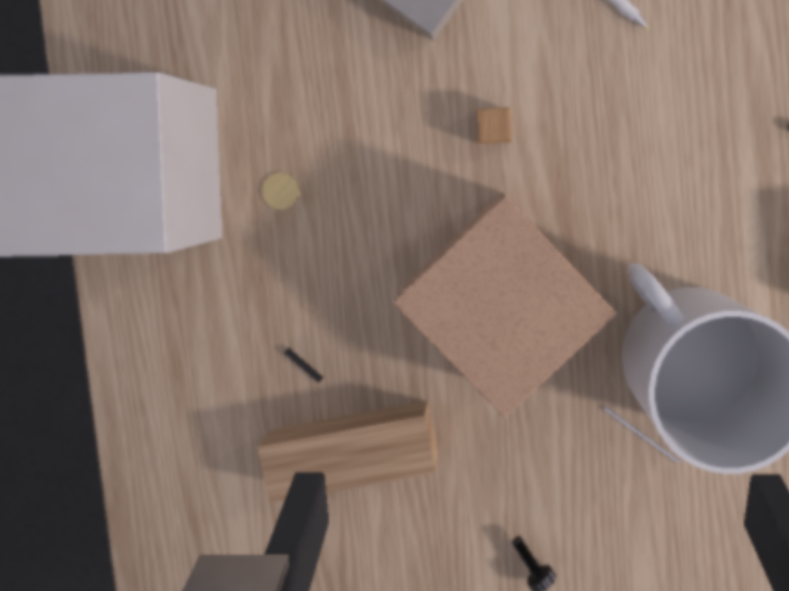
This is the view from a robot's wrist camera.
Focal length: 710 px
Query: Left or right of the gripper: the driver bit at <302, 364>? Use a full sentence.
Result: Relative to the gripper, the driver bit at <302, 364> is on the left.
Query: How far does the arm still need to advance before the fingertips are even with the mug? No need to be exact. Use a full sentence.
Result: Depth-wise, along the approach, the mug lies in front of the fingers by 273 mm.
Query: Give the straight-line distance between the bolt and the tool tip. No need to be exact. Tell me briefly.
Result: Distance from the fingertips to the bolt: 350 mm.
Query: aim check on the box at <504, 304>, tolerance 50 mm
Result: no
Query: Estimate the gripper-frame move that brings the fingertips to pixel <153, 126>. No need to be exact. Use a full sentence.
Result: Your fingertips get to pixel <153, 126> if you move the hand 192 mm to the left, 32 mm up and 239 mm forward.
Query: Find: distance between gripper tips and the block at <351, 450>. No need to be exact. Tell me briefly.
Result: The block at <351, 450> lies roughly 309 mm from the fingertips.
